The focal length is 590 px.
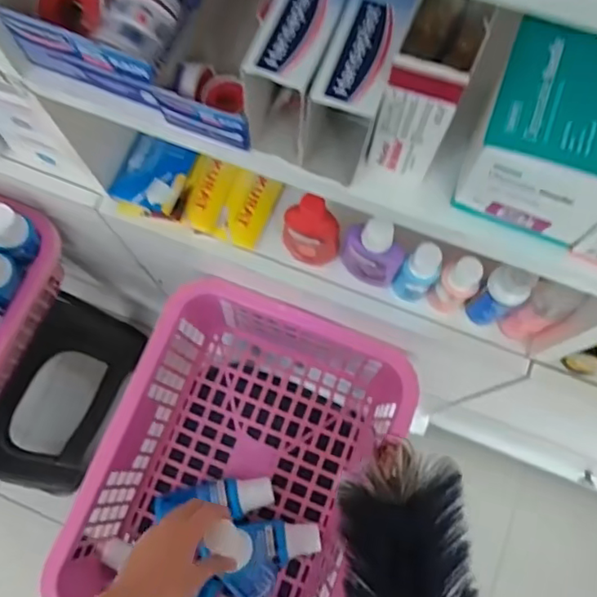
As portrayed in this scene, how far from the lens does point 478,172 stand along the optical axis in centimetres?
35.9

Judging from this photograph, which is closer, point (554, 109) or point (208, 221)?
point (554, 109)

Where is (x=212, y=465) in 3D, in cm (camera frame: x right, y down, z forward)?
(-11.4, 22.3, 79.1)

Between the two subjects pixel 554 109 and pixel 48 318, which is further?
pixel 48 318

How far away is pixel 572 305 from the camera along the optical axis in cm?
50.5

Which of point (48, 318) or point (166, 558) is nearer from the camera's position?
point (166, 558)

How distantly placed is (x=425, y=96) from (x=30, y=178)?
0.509m

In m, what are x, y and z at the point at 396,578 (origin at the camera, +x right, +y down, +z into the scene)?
(0.076, 0.218, 0.470)

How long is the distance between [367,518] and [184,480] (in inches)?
14.53

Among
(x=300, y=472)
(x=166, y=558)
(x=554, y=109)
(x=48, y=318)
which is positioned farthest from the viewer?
(x=48, y=318)

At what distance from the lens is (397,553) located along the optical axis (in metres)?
0.478

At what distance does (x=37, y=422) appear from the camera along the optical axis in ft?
4.167

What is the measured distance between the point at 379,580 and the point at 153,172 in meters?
0.449

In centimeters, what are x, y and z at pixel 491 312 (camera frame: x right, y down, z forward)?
(17.9, 1.3, 55.9)

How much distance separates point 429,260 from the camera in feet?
1.754

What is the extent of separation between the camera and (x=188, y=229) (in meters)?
0.631

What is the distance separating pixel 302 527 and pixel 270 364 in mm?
215

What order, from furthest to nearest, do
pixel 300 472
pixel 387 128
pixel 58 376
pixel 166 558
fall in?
pixel 58 376 → pixel 300 472 → pixel 166 558 → pixel 387 128

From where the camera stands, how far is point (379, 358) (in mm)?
685

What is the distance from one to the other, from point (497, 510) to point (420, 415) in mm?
267

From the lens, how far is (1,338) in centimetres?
71.6

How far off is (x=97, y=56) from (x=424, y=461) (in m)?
0.397

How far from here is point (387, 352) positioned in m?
0.682
